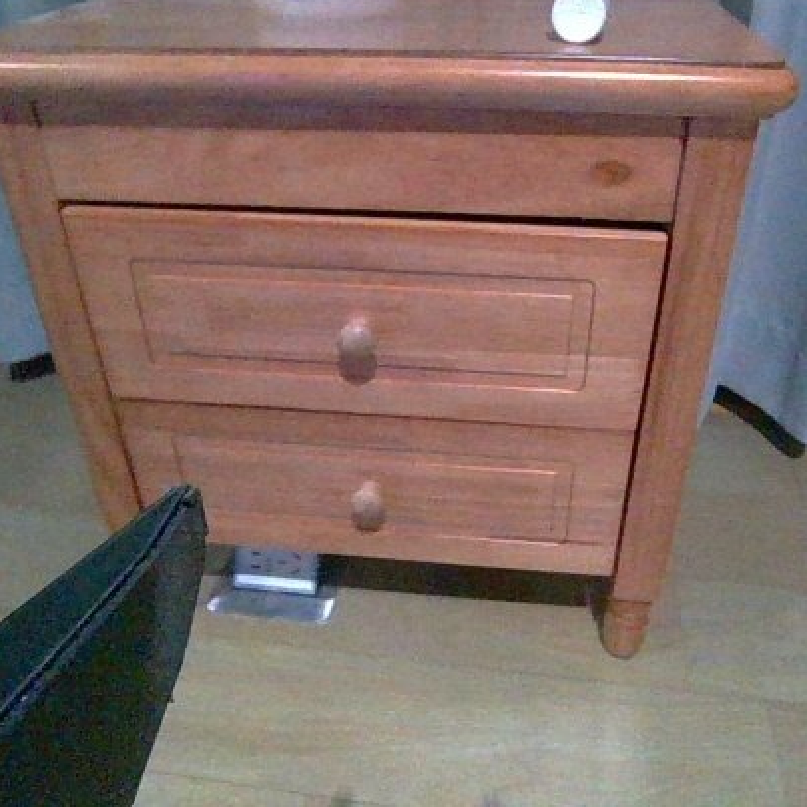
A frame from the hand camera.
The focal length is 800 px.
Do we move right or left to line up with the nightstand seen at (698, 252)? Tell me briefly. Right, I think.
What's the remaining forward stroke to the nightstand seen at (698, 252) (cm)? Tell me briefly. 36 centimeters in the pointing direction.
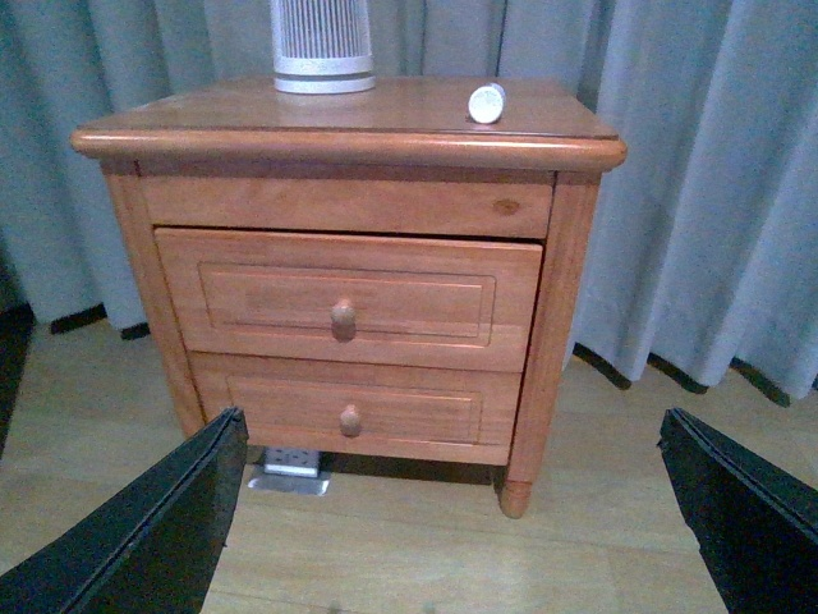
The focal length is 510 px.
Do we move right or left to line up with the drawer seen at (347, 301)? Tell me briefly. Left, I think.
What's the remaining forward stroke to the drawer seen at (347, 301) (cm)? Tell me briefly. 37 centimeters in the pointing direction.
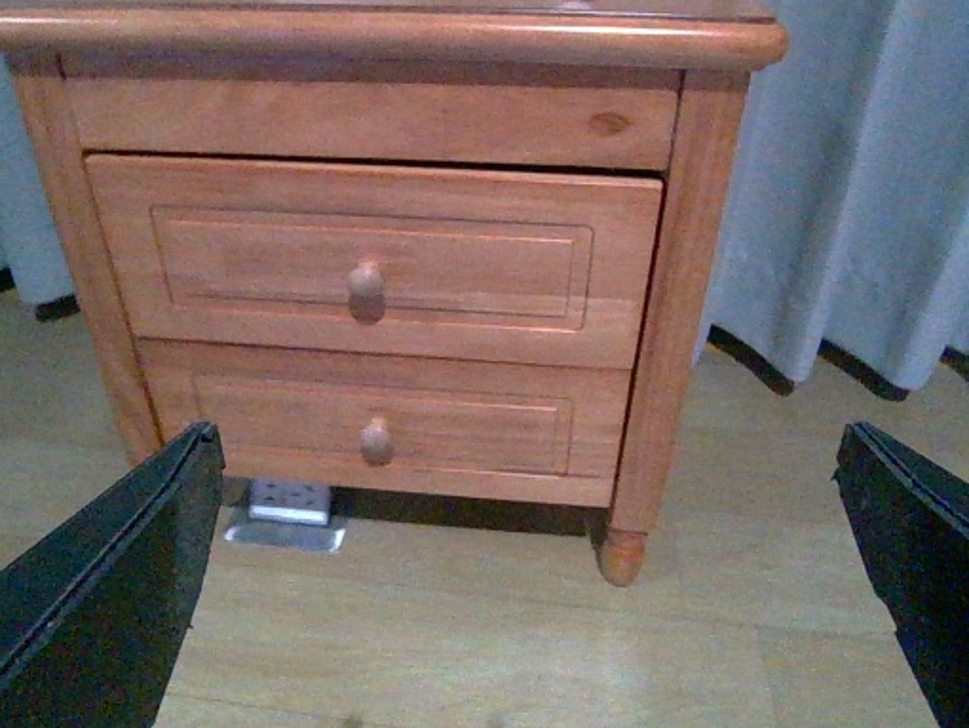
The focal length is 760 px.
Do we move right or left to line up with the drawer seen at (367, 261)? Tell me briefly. Left, I think.
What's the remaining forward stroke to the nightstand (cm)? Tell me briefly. 35 centimeters in the pointing direction.
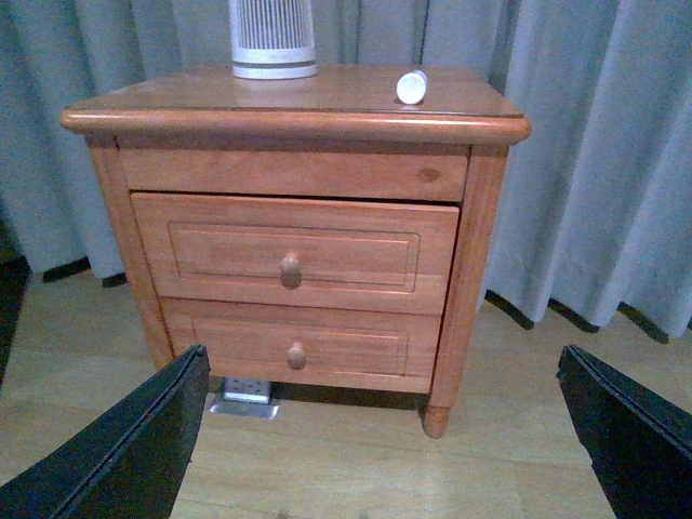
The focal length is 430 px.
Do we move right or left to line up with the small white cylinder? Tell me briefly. Right, I think.
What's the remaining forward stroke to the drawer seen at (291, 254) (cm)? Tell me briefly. 37 centimeters in the pointing direction.
